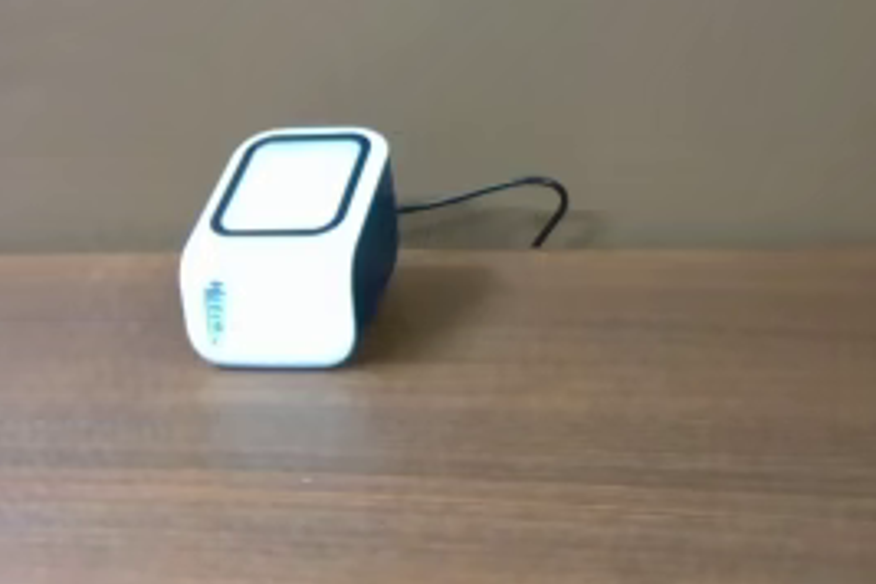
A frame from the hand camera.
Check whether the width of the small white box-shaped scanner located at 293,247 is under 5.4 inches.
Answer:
Yes.
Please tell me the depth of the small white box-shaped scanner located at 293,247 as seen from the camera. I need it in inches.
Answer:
20.2
